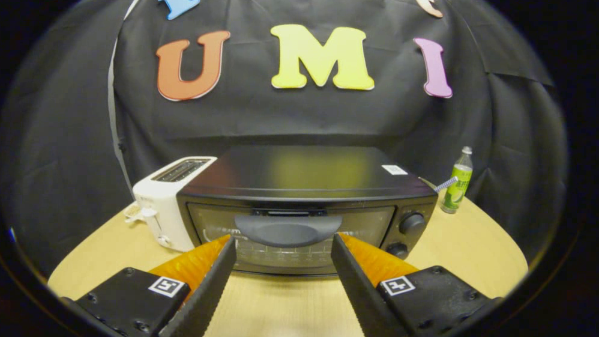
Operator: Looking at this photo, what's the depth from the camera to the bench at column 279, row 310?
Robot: 21 cm, roughly.
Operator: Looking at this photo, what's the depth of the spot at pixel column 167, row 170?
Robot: 34 cm, roughly.
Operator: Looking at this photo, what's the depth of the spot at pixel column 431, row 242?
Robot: 31 cm, roughly.
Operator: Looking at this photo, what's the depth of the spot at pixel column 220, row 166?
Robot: 28 cm, roughly.
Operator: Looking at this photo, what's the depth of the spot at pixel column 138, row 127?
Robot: 57 cm, roughly.
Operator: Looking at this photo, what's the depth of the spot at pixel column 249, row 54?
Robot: 54 cm, roughly.
